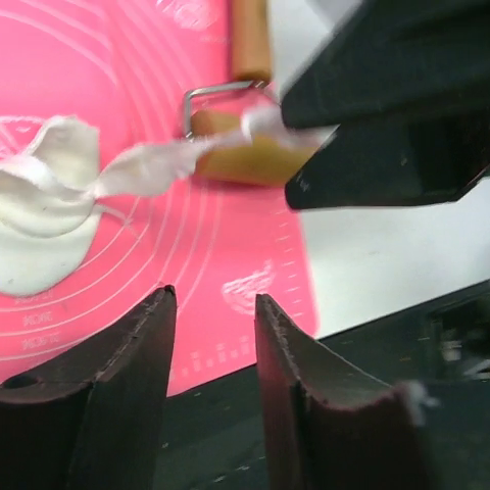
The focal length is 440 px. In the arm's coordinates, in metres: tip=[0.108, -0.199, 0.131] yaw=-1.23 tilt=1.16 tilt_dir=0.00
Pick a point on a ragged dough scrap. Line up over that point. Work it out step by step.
Ragged dough scrap: pixel (21, 218)
Spot straight below the gripper: (88, 307)
Offset right in the image ≈ -0.040 m
Offset up in the image ≈ 0.044 m
Image right, in the arm's axes = (cos(yaw), sin(yaw)) = (cos(-1.23), sin(-1.23)) = (0.334, -0.942)
Image up, in the arm's axes = (-sin(yaw), cos(yaw)) = (0.942, 0.334)
Move = offset right × image right + offset up × image up = -0.040 × (0.334, -0.942) + 0.044 × (0.942, 0.334) = (0.028, 0.052) m
New position = tip + move = (0.108, -0.199) + (0.028, 0.052) = (0.136, -0.147) m
Length of the move = √(0.028² + 0.052²) = 0.059 m
Already lined up (within 0.02 m)? 0.059 ≥ 0.02, so no
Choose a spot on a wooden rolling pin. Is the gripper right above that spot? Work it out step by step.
Wooden rolling pin: pixel (261, 163)
Spot straight below the gripper: (88, 307)
Offset right in the image ≈ 0.090 m
Offset up in the image ≈ 0.091 m
Image right, in the arm's axes = (cos(yaw), sin(yaw)) = (cos(-1.23), sin(-1.23)) = (0.334, -0.942)
Image up, in the arm's axes = (-sin(yaw), cos(yaw)) = (0.942, 0.334)
Move = offset right × image right + offset up × image up = 0.090 × (0.334, -0.942) + 0.091 × (0.942, 0.334) = (0.116, -0.054) m
New position = tip + move = (0.108, -0.199) + (0.116, -0.054) = (0.224, -0.253) m
Length of the move = √(0.116² + (-0.054)²) = 0.128 m
Lined up (within 0.02 m)? 0.128 ≥ 0.02, so no
